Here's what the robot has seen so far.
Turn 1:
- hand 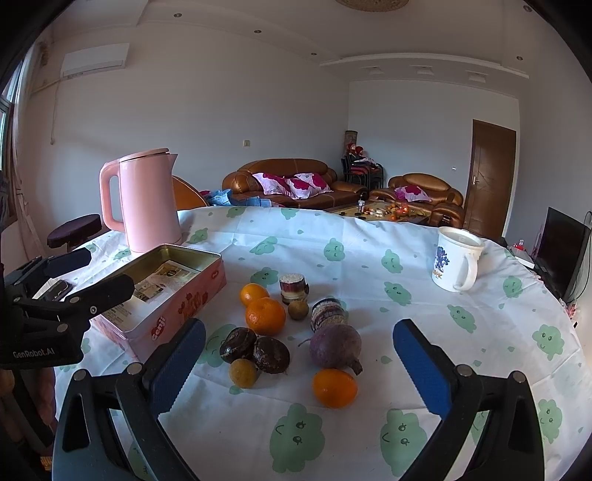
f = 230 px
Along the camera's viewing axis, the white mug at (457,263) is 0.315m out.
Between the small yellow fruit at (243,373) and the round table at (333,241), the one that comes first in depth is the small yellow fruit.
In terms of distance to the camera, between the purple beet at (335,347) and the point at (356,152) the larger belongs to the point at (356,152).
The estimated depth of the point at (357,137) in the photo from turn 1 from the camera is 4.170m.
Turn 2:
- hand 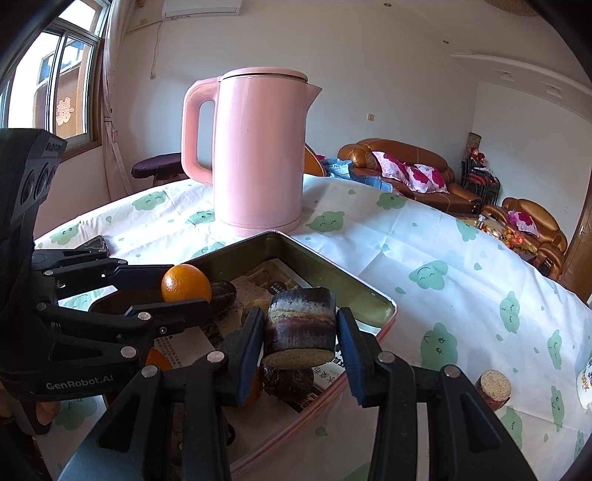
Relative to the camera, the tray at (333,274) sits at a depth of 0.199m.
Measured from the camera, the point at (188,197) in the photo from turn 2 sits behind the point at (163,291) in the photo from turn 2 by 0.240m.
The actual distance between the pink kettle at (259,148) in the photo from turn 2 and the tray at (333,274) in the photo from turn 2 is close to 0.175m.
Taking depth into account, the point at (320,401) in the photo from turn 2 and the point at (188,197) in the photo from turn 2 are 0.394m apart.
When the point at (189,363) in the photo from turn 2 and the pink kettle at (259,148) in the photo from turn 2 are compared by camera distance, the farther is the pink kettle at (259,148) in the photo from turn 2.
